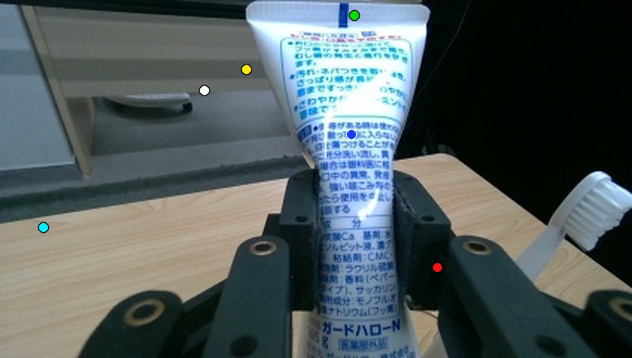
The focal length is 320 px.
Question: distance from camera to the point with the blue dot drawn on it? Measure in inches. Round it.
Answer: 4 inches

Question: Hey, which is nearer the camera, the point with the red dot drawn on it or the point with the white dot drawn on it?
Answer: the point with the red dot drawn on it

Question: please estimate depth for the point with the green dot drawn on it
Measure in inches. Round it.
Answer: 4 inches

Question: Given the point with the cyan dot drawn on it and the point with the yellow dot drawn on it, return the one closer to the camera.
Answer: the point with the cyan dot drawn on it

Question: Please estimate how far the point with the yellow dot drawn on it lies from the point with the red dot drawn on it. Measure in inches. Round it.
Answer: 51 inches

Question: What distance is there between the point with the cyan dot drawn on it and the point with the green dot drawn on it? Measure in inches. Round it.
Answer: 15 inches

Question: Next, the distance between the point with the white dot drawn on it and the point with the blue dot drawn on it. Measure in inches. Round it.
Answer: 50 inches

